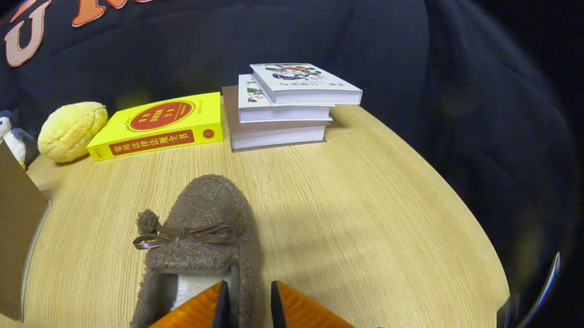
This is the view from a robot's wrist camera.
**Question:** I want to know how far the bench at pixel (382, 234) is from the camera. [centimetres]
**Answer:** 22.9 cm

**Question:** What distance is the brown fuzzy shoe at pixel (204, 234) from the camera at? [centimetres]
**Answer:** 13.9 cm

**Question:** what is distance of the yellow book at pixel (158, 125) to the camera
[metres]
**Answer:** 0.338 m

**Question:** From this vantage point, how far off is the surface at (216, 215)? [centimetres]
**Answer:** 16.0 cm

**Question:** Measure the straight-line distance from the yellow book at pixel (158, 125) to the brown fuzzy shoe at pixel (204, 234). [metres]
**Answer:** 0.295 m

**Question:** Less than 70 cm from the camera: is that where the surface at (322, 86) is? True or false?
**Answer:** true

